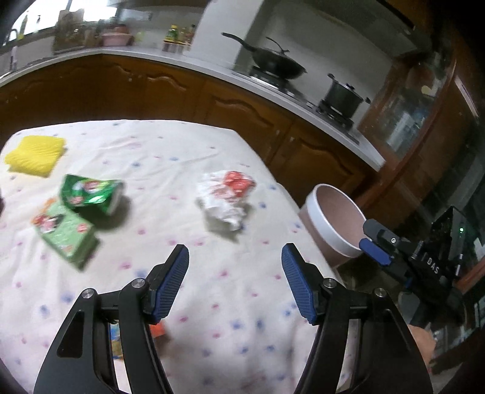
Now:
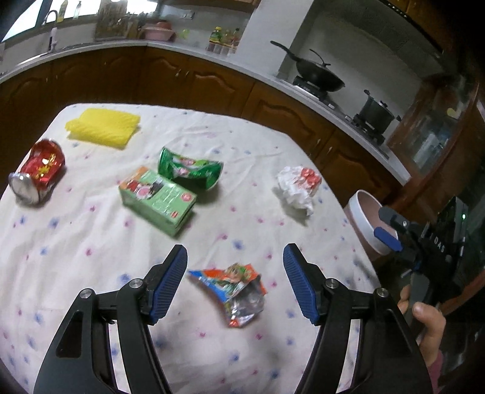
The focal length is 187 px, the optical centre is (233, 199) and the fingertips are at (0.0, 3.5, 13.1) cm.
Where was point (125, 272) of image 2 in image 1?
[43, 303]
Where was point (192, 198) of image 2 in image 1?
[87, 228]
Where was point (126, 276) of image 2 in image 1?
[44, 307]
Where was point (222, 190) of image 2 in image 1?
[132, 211]
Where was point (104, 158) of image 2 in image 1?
[31, 189]
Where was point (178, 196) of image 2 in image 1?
[75, 227]
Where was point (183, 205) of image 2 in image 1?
[77, 237]
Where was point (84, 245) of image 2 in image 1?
[15, 278]
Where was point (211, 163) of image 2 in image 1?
[113, 184]
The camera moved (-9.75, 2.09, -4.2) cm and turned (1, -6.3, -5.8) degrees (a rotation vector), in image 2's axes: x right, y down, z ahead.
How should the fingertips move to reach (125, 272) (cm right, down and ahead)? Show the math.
Same point in image 1: (43, 303)
Lens distortion: too large to triangulate
Depth by eye ~ 15.7 cm
Right of the camera ~ -10.9 cm
Down from the camera ~ 7.5 cm
Offset = (right, down, depth) - fingertips = (-10.9, 7.5, 15.7) - (0.0, 3.5, 13.1) = (-10.9, 4.0, 2.6) cm
Between the fingers? no
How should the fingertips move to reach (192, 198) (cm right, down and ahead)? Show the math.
Same point in image 1: (87, 228)
Lens distortion: too large to triangulate
Depth by eye ~ 21.5 cm
Right of the camera = (x - centre x) * depth / focal length = (192 - 233) * 21.5 / 187 = -4.7 cm
Down from the camera = (y - centre y) * depth / focal length = (198 - 199) * 21.5 / 187 = -0.1 cm
Offset = (right, down, depth) - fingertips = (-4.7, -0.1, 21.5) - (0.0, 3.5, 13.1) = (-4.7, -3.6, 8.4) cm
Between the fingers? no
